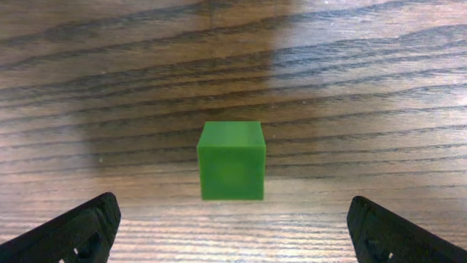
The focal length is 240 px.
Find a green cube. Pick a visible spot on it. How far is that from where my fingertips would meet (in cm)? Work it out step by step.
Where the fingertips would meet: at (233, 207), depth ~ 9.9 cm
Green cube: at (231, 170), depth ~ 9.1 cm
Forward = object depth - fingertip depth = 9.1 - 9.9 = -0.8 cm
Right of the fingertips ~ -0.1 cm
Down from the fingertips ~ -1.7 cm
Distance = sqrt(forward**2 + right**2 + down**2) = sqrt((-0.8)**2 + (-0.1)**2 + (-1.7)**2) = 1.9 cm
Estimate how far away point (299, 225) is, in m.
0.14
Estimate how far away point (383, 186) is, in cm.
12.6
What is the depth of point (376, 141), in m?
0.12
